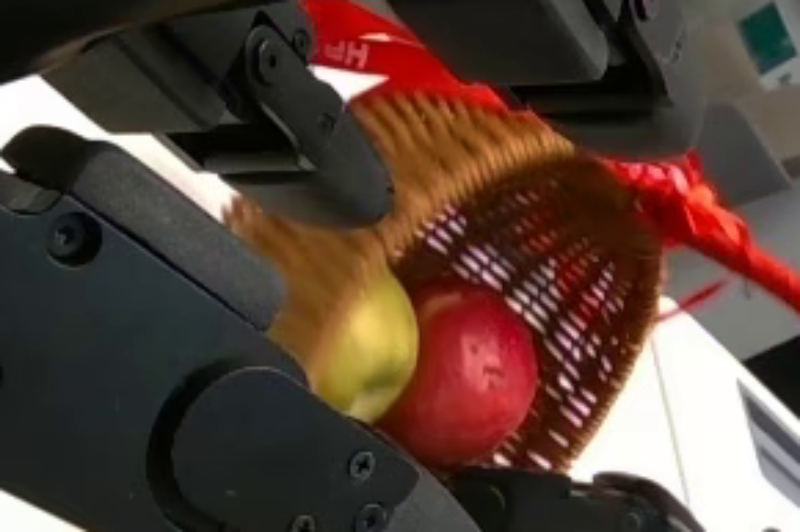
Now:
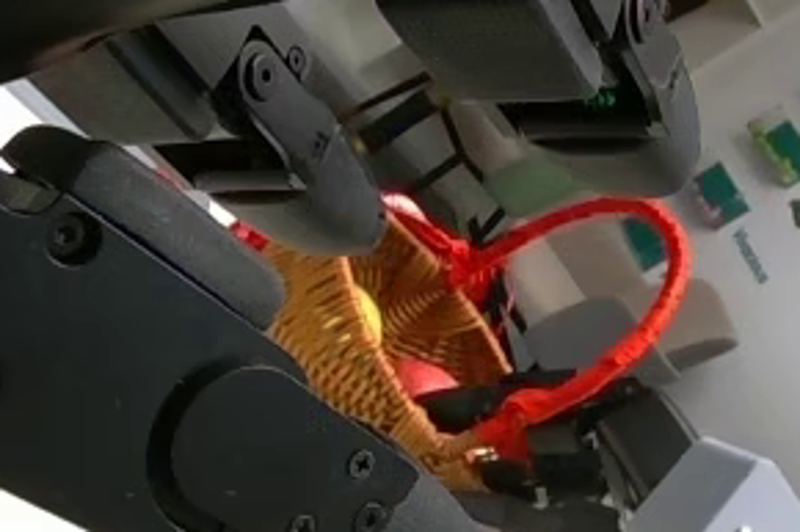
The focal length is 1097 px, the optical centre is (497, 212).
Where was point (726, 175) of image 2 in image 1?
out of view
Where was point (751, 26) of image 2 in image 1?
out of view
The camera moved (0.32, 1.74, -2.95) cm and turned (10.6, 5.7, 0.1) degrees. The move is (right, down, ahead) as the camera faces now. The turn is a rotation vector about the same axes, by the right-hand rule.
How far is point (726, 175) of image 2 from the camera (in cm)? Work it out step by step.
In image 1: out of view, so can't triangulate
Estimated depth: about 375.9 cm
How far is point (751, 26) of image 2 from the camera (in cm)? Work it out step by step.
In image 1: out of view, so can't triangulate
Estimated depth: about 414.3 cm
